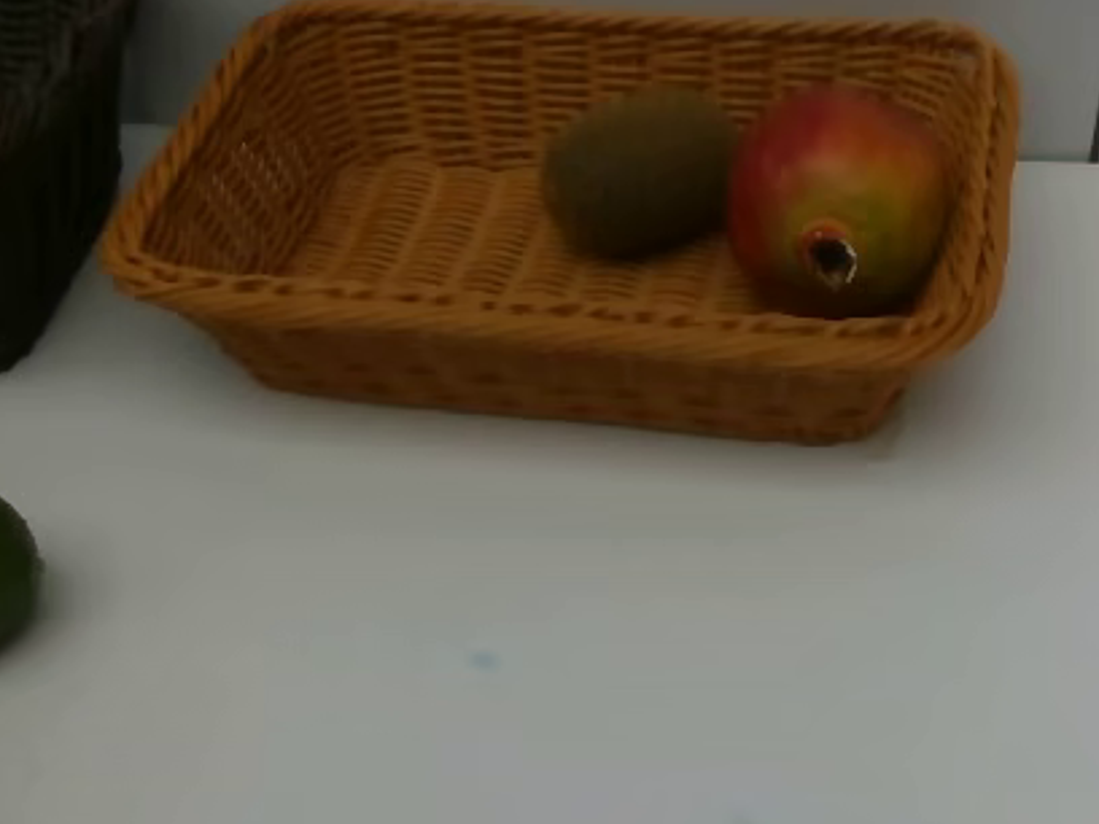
Q1. what length is the orange-tan basket at (x=553, y=375)
Answer in cm.
A1. About 29.8 cm, I think.

Q2. For this image, determine the depth of the orange-tan basket at (x=553, y=375). Answer in cm.
A2. Looks like 54.6 cm.

